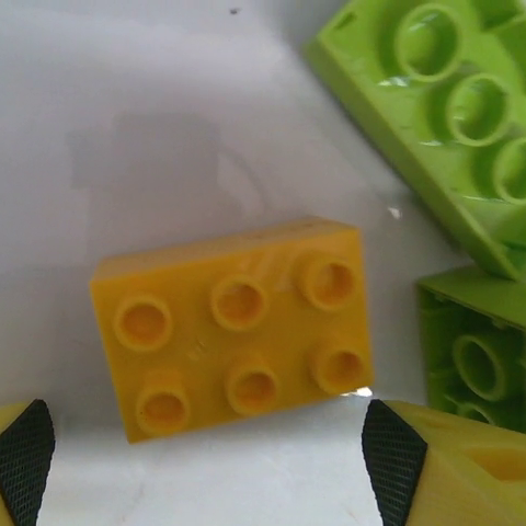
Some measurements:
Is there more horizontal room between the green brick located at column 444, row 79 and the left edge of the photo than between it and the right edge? yes
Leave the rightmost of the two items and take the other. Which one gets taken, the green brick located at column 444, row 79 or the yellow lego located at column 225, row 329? the yellow lego
